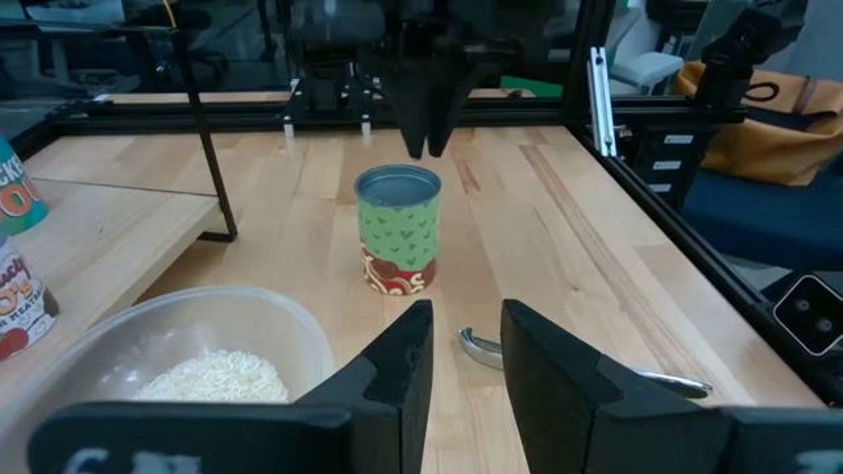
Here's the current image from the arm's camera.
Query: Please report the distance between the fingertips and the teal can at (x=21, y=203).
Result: 38.3cm.
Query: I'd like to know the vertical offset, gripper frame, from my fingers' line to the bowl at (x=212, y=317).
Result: Down by 8.4cm.
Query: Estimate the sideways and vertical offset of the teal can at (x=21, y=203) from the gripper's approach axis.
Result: Left by 31.7cm, then down by 2.6cm.
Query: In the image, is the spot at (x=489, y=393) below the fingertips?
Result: Yes.
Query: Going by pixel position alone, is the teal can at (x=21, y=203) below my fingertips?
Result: No.
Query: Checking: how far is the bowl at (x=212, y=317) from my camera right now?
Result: 27.3cm.
